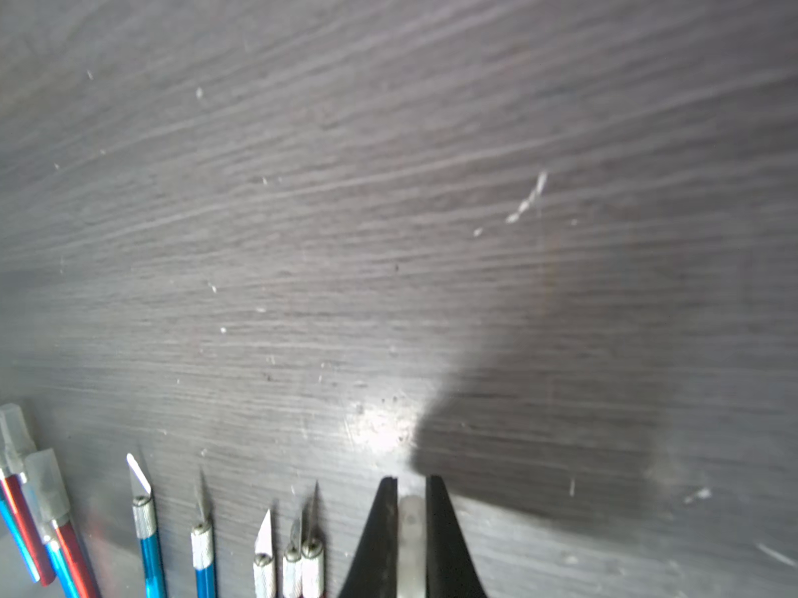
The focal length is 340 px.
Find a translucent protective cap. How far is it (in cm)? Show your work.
Position in the image: (42, 470)
Opposite edges: (36, 452), (57, 519)
Apparent span = √((57 − 36)² + (519 − 452)²) = 70 px
Actual span ≈ 4.5 cm
Depth = focal length × actual span / apparent span = 340 × 4.5 / 70 = 21.9 cm
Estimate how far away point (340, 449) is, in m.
0.115
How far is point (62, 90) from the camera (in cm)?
12.4
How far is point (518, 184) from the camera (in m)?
0.075
